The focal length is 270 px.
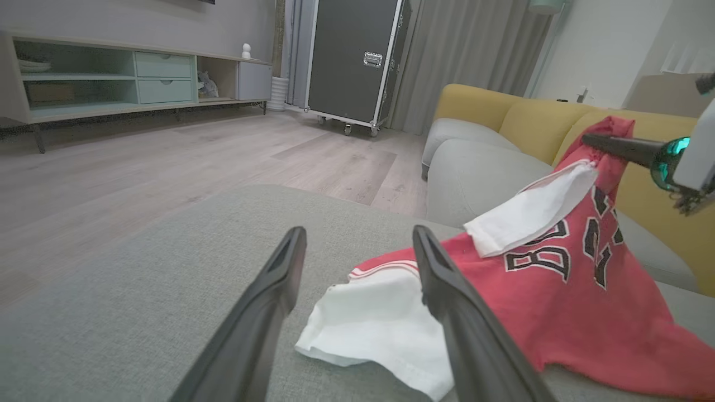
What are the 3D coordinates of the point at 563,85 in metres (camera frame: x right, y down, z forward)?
(1.690, -1.062, 2.191)

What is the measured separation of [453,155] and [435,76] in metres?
2.513

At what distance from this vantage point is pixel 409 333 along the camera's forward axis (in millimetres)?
211

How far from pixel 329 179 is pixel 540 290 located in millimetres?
1371

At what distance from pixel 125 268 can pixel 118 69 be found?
185.0 cm

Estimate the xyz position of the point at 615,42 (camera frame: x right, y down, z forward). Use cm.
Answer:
(161.9, -108.4, 162.4)

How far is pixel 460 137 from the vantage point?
1667 mm

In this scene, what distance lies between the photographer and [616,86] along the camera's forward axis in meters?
1.530

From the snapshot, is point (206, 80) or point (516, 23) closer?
point (206, 80)

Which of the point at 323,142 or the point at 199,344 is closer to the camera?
the point at 199,344

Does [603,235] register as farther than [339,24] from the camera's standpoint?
No

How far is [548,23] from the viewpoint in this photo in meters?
2.779

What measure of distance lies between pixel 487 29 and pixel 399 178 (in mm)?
2421

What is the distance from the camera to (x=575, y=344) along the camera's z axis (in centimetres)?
22.6

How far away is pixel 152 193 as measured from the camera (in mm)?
1050

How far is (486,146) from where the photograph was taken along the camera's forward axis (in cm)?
135.1

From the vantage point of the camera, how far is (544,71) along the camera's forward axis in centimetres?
264.6
